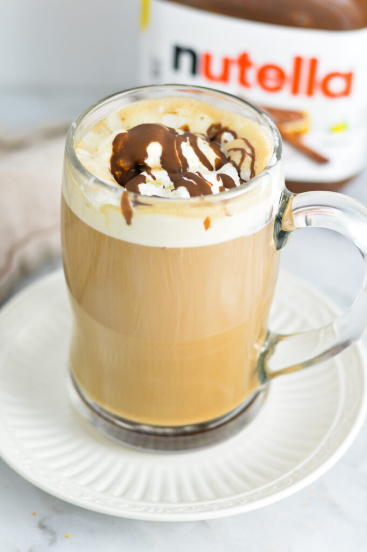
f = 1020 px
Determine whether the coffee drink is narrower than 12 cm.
yes
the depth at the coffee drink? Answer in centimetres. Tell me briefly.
Somewhere near 34.7 cm.
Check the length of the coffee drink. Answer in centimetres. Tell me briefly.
About 11.5 cm.
